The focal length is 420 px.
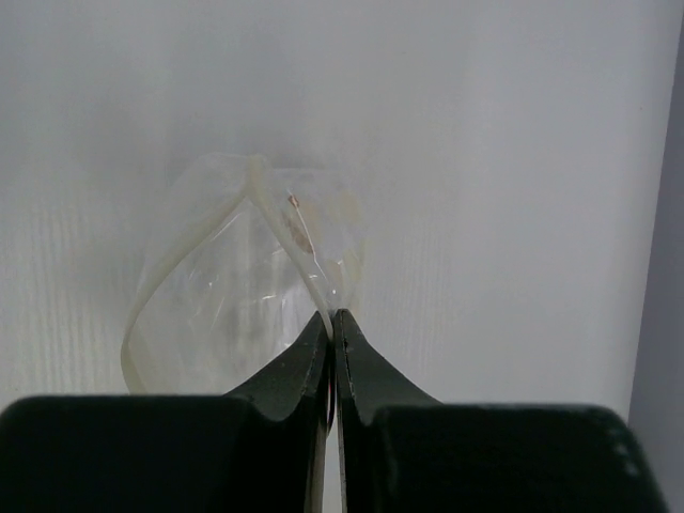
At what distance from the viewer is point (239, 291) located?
8.93 inches

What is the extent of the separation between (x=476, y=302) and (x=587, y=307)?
0.13m

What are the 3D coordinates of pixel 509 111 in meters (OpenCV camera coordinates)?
(0.121, -0.107, 0.301)

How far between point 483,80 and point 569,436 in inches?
11.84

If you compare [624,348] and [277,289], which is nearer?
[277,289]

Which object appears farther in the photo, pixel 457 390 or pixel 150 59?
pixel 457 390

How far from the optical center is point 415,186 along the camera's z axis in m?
0.27

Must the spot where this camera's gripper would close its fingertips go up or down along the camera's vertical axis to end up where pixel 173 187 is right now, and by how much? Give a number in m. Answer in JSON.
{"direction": "up", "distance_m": 0.057}

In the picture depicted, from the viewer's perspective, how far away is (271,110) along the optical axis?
228 mm

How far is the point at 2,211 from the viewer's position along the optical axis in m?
0.18

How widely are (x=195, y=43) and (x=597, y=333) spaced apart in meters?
0.39

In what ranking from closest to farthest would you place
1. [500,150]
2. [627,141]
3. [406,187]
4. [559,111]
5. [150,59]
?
[150,59] → [406,187] → [500,150] → [559,111] → [627,141]

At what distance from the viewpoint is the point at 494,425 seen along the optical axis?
33 millimetres

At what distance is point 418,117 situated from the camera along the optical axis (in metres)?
0.27

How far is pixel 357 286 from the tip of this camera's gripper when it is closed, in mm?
114

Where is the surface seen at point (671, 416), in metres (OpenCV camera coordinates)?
(0.333, 0.158, 0.419)

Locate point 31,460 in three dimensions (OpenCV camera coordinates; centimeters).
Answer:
(-2.3, 1.5, 3.1)

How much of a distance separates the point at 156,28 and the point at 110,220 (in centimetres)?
9.6

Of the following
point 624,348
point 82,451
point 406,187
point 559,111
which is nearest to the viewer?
point 82,451

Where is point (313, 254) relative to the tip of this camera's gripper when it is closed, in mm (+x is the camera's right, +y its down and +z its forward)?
(-13, -23, 97)

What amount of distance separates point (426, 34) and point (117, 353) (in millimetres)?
259

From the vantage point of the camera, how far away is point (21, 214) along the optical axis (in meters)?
0.19

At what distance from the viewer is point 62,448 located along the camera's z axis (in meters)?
0.03

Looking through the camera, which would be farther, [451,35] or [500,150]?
[500,150]

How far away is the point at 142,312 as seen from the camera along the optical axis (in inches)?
8.44

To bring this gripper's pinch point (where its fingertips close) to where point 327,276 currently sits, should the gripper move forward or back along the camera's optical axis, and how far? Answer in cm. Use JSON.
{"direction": "forward", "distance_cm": 10.6}

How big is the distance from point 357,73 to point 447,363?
20.5 cm
